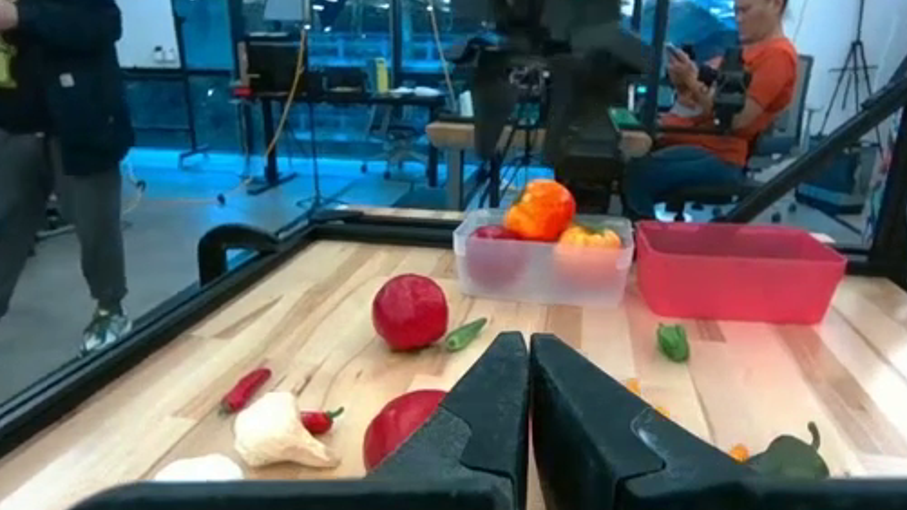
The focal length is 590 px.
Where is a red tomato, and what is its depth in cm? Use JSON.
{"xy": [408, 409], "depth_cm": 31.7}
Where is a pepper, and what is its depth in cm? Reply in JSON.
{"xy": [464, 335], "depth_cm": 52.2}
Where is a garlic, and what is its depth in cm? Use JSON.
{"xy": [272, 436], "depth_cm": 35.2}
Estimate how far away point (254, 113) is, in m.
4.295
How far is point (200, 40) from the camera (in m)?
4.080
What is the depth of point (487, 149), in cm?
48.6
